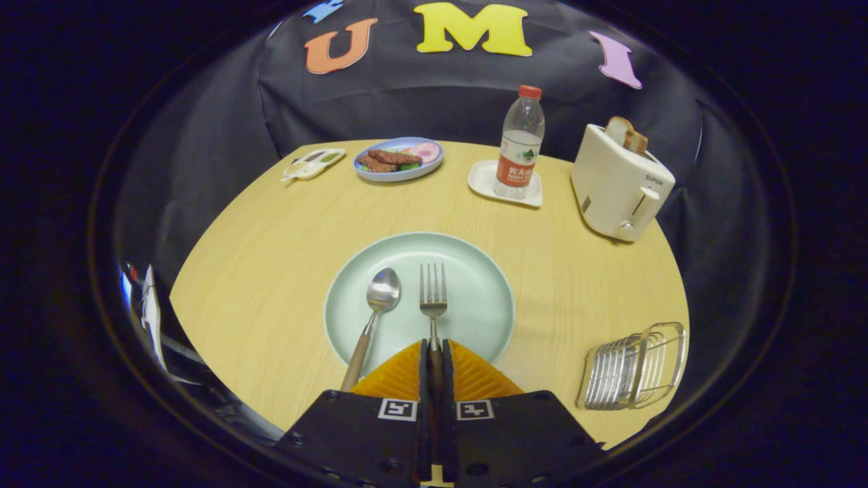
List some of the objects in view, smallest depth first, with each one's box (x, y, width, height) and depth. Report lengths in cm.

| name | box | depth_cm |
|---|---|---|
| light green plate | [324, 232, 191, 143] | 22.6 |
| plastic water bottle | [494, 85, 51, 114] | 24.6 |
| white square plate | [468, 160, 74, 47] | 41.5 |
| brown sausage | [359, 155, 39, 18] | 41.5 |
| brown sausage | [368, 150, 54, 15] | 41.9 |
| blue oval plate | [353, 137, 91, 45] | 50.0 |

